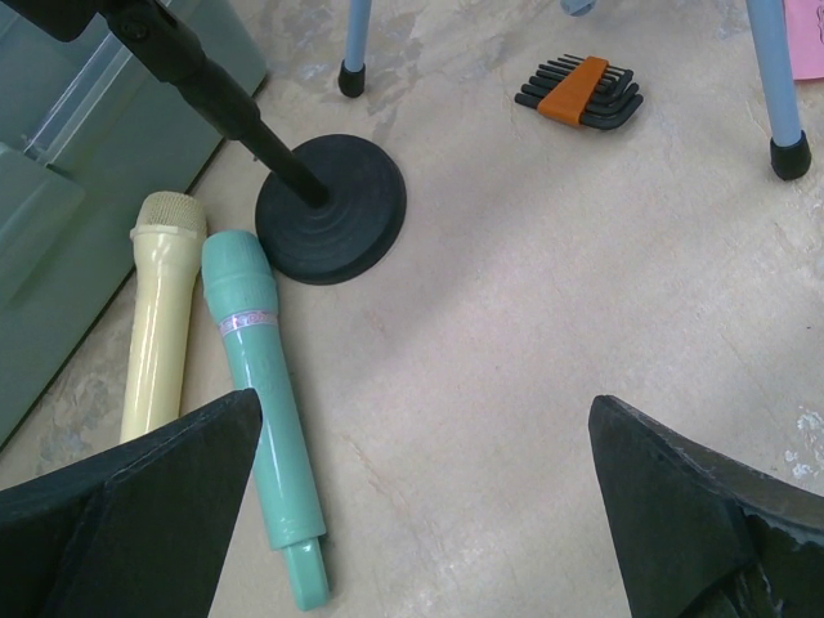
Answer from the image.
Input: If a finger tracing straight across the picture must touch the orange plastic clip at x=563, y=103 before the tan microphone at x=169, y=232, does it start from the right or left?
Output: right
Input: Scanning the photo from top to bottom, do you reach the orange plastic clip at x=563, y=103 before the tan microphone at x=169, y=232?
Output: yes
Input: Someone directly behind the camera, looking where it looks, wants to face the orange plastic clip at x=563, y=103. Should they turn right or left?
Output: right
Input: Would at least one of these be false in the camera view: 'the tan microphone at x=169, y=232 is left of the gripper', 'the gripper is right of the tan microphone at x=169, y=232'?
Output: no
Input: Sliding a ruler held flat across the picture from its top edge downward, which of the tan microphone at x=169, y=232 or the orange plastic clip at x=563, y=103 does the ruler reach first?
Output: the orange plastic clip
Input: If you push the teal microphone at x=237, y=276 sideways from its right side, as seen from the camera, does it move toward the gripper or away from the gripper?
Output: away from the gripper
